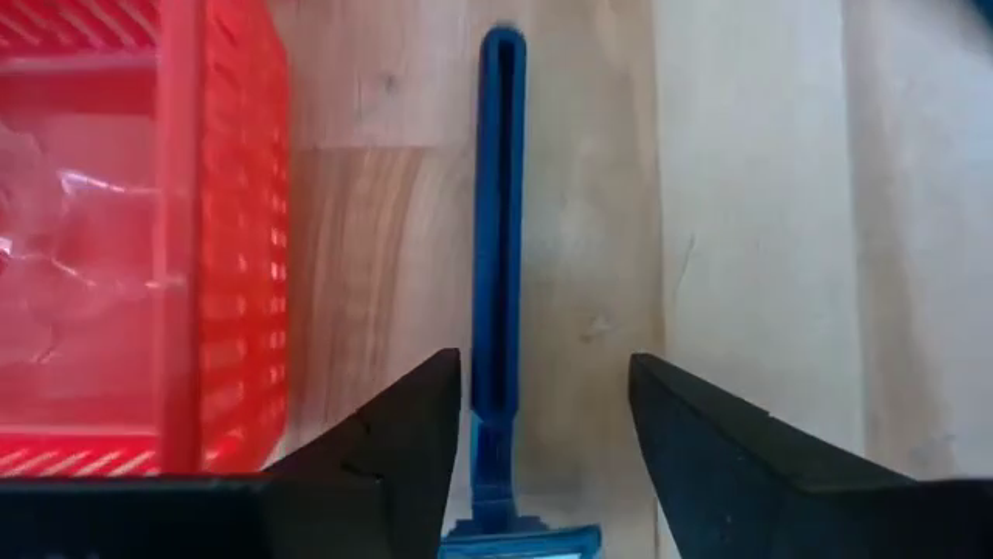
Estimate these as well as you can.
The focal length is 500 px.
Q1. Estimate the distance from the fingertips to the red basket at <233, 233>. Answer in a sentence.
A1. Right now, the red basket at <233, 233> is 6.7 centimeters from the gripper tips.

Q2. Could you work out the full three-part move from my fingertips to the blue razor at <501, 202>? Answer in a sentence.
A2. For the tool tip to get to the blue razor at <501, 202>, move it 1.0 centimeters left, 3.5 centimeters up and 1.2 centimeters forward.

